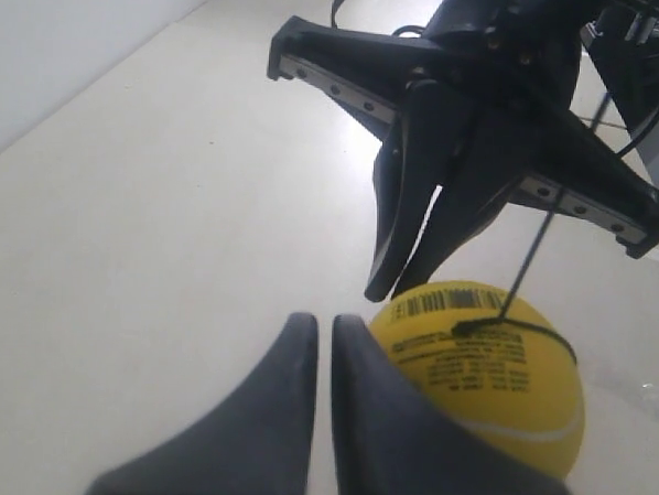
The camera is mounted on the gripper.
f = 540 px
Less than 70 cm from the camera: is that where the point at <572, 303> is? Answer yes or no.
Yes.
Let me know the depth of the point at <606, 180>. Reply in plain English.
The estimated depth of the point at <606, 180> from the camera is 20.2 cm.
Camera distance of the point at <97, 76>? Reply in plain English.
From the lens, the point at <97, 76> is about 62.7 cm away.
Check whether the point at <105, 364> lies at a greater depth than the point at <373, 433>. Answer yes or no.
Yes.
